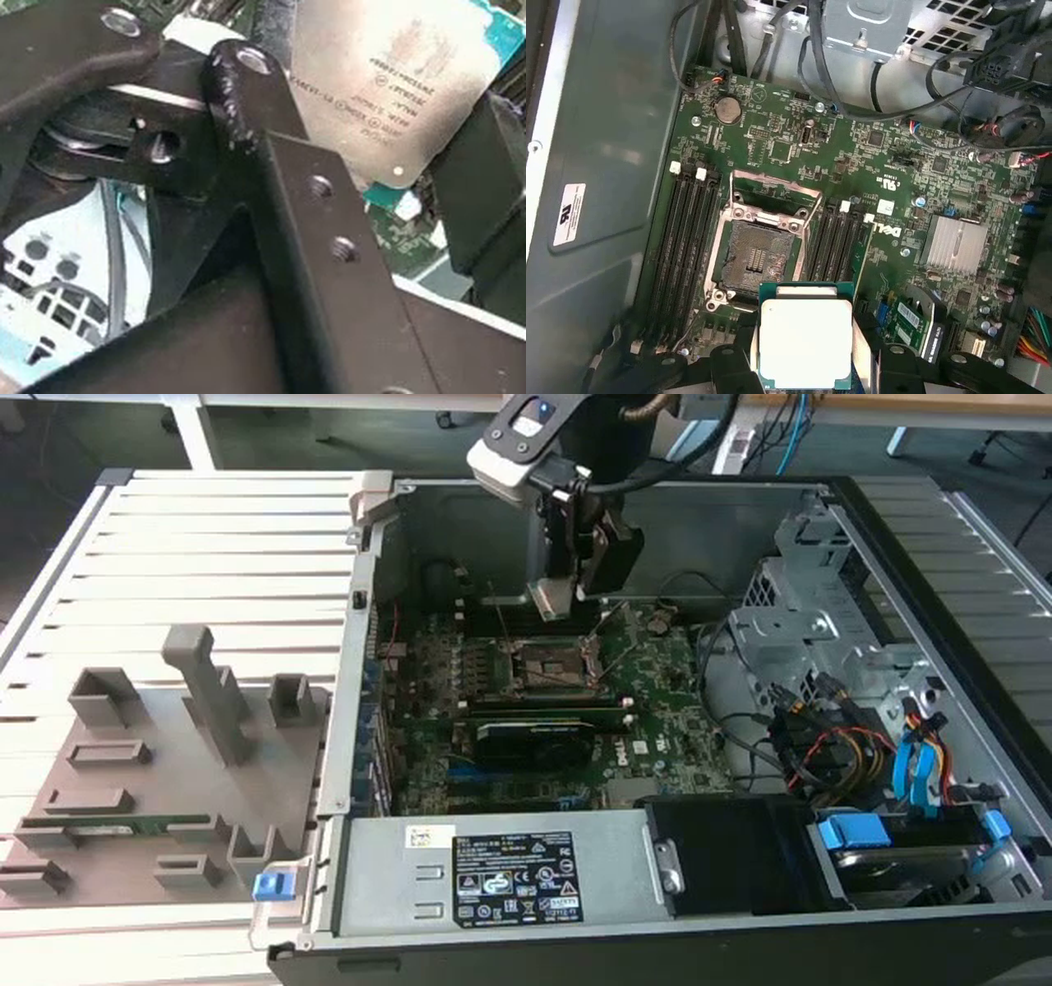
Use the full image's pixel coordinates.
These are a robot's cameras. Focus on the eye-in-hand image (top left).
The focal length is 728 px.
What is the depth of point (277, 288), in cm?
7.5
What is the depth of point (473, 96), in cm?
14.7
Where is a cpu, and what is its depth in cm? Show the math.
Location: (396, 68)
Endpoints: (294, 17), (463, 119)
Size in pixels = √((463 − 294)² + (119 − 17)²) = 197 px
True size ≈ 4.1 cm
Depth = focal length × true size ÷ size in pixels = 728 × 4.1 ÷ 197 = 15.2 cm
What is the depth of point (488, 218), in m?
0.13
